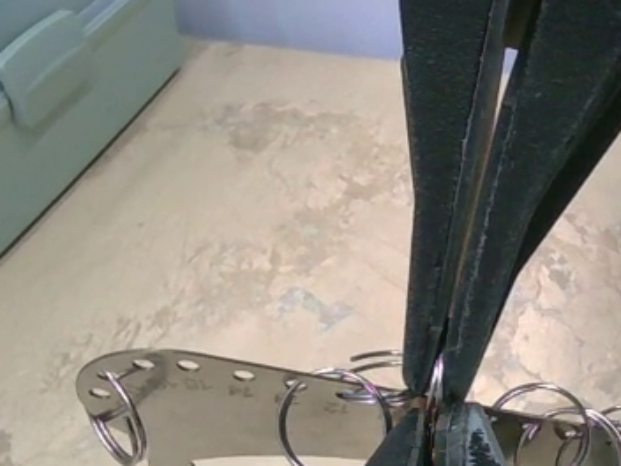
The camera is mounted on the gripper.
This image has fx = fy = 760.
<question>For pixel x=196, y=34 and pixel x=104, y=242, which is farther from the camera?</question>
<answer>Pixel x=196, y=34.</answer>
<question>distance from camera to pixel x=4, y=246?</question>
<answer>0.654 metres.</answer>
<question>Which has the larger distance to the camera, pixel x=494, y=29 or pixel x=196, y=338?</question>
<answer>Pixel x=196, y=338.</answer>
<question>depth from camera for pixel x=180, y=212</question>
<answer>0.667 metres.</answer>
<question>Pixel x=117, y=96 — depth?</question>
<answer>0.746 metres.</answer>
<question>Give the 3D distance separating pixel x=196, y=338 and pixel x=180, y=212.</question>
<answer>0.145 metres.</answer>
